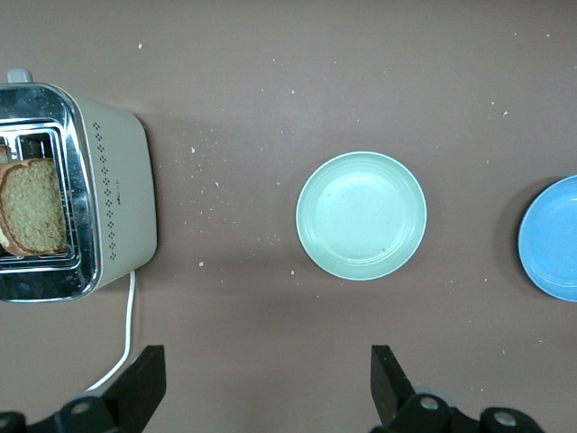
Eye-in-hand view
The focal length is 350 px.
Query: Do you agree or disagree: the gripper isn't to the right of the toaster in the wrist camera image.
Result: disagree
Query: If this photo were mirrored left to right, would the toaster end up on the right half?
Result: yes
